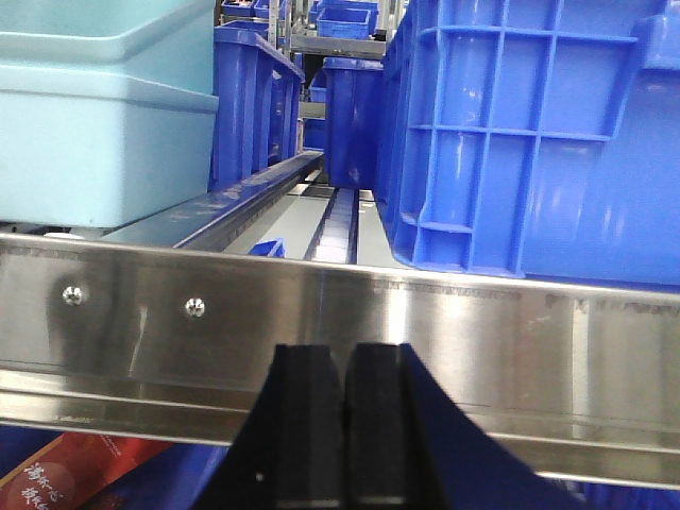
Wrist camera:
**What's the range from the camera to the shelf rail near (425, 318), in inches? Answer in a sentence.**
I'd say 9.3 in.

**Quick one: depth of pixel (232, 387), in inches? Tell me briefly.**
Close to 9.8 in.

**Find the distance between pixel (276, 493) and the camera. Report lengths in inches. Tell me briefly.**
2.7 in, roughly.

**Is pixel (617, 150) nearer than 7 in to the camera or not?**
no

